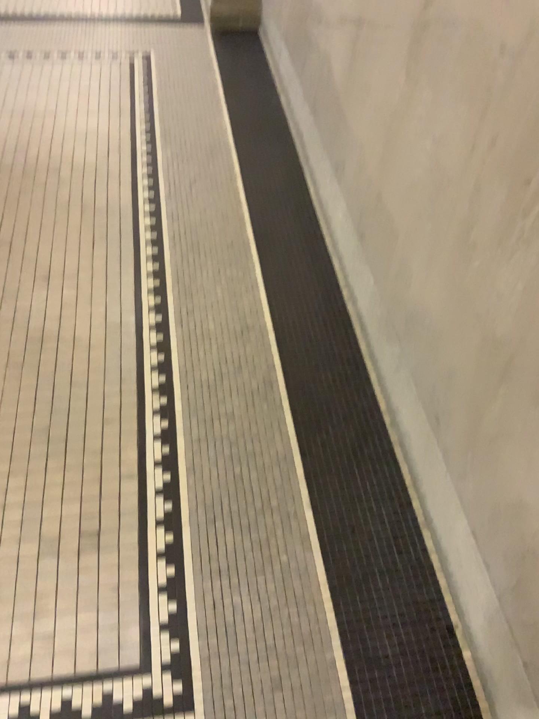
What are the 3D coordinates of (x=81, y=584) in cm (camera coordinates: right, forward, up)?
(-42, 134, -51)

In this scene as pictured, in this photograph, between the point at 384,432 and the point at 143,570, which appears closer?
the point at 143,570

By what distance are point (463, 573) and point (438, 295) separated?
606 millimetres

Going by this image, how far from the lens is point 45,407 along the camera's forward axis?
1.63 metres

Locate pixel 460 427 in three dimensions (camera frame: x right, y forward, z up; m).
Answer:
(0.39, 1.24, -0.14)

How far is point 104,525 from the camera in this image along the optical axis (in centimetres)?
143

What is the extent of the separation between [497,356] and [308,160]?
1.49 meters

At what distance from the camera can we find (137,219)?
2.17m

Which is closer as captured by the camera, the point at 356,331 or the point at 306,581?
the point at 306,581

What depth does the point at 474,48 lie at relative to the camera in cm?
108

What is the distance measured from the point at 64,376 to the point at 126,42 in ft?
7.04

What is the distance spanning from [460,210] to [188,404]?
888 mm

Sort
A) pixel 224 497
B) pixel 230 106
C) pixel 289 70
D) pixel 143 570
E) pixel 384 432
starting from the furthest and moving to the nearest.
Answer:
pixel 230 106 → pixel 289 70 → pixel 384 432 → pixel 224 497 → pixel 143 570

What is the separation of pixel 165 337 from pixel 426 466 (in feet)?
2.81

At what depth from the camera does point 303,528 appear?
1464 millimetres

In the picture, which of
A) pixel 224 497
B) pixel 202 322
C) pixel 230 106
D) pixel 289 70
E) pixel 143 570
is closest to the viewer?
pixel 143 570

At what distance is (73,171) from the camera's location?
2.33 meters

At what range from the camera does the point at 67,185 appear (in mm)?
2268

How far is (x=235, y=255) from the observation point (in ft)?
6.83

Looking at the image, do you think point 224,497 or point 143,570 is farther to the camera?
point 224,497

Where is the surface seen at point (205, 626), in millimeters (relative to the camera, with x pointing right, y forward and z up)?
(-143, 1300, -584)

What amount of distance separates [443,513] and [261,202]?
1.39 meters

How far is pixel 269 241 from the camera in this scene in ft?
7.02
